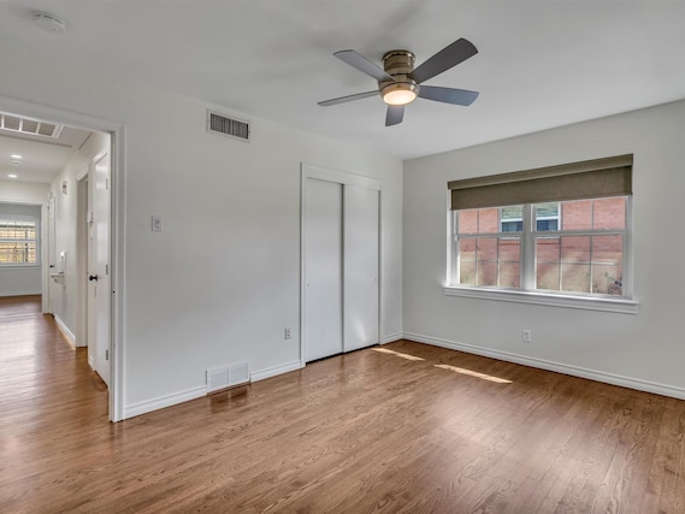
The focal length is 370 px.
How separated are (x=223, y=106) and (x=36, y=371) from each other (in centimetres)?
323

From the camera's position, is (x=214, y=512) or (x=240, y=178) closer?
(x=214, y=512)

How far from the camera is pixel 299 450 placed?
7.53 ft

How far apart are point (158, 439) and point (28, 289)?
9607 millimetres

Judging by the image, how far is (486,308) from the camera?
4.19m

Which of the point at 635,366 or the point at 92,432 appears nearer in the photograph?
the point at 92,432

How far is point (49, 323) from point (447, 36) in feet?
23.4

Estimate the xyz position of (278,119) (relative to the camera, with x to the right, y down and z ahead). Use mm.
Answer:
(-606, -1319, 3544)

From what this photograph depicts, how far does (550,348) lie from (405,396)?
5.69ft

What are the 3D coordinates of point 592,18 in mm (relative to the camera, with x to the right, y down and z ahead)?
(1343, -1276, 1896)

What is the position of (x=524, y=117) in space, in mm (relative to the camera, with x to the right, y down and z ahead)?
(1699, -1302, 3331)

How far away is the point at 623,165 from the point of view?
10.5ft

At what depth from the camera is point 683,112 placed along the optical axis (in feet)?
9.50

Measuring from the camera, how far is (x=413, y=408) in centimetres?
286

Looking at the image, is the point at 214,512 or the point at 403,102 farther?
the point at 403,102

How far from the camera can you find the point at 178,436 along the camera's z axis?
8.20 feet

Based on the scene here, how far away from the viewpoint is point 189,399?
121 inches

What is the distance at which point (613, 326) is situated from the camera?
3257mm

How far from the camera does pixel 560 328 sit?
3595mm

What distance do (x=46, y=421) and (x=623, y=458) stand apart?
12.7ft

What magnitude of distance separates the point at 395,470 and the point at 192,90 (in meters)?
3.04

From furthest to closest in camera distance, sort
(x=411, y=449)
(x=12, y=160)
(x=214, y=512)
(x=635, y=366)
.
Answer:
(x=12, y=160), (x=635, y=366), (x=411, y=449), (x=214, y=512)

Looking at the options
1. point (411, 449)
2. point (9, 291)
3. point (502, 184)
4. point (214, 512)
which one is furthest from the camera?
point (9, 291)
